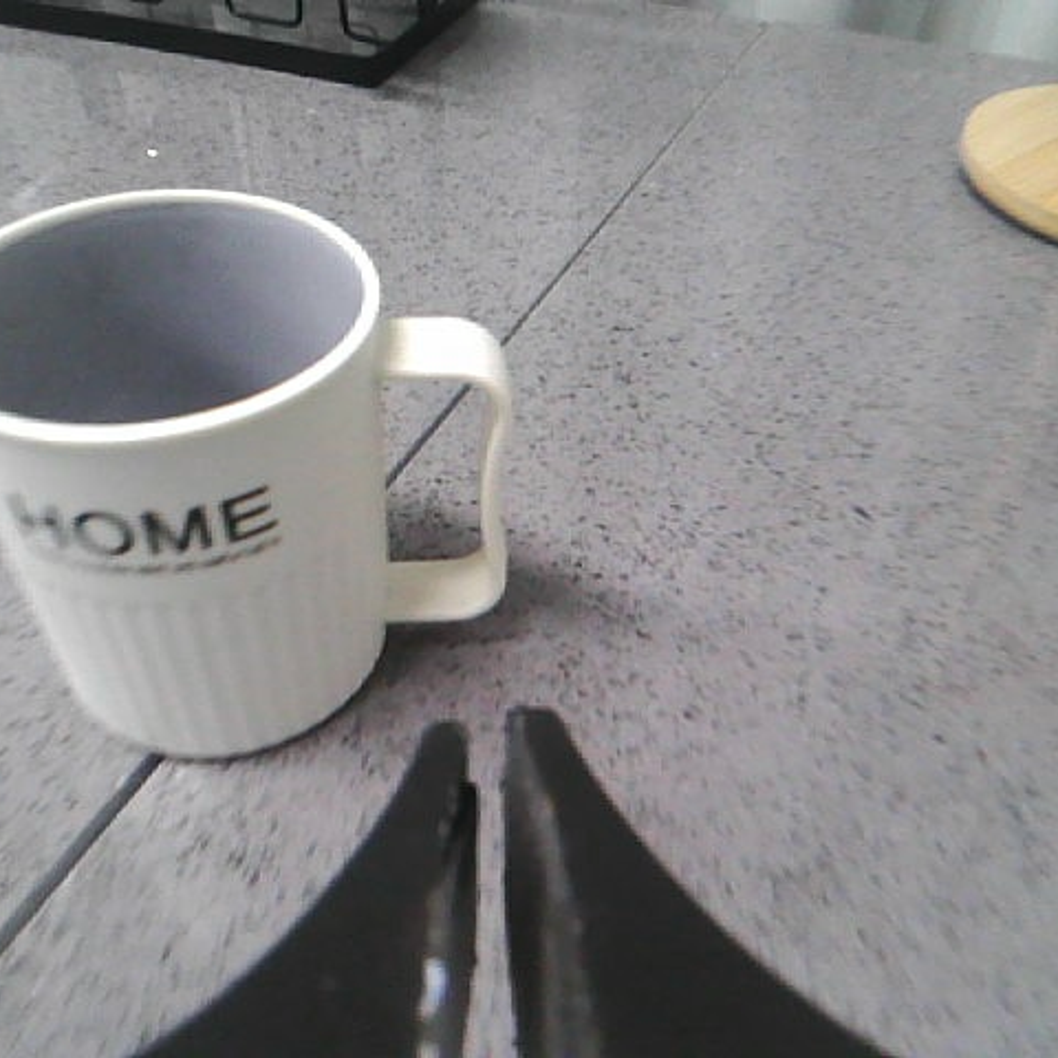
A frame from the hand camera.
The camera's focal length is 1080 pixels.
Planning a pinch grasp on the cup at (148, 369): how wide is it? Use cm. About 9.3 cm
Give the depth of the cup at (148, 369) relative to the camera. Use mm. About 238 mm
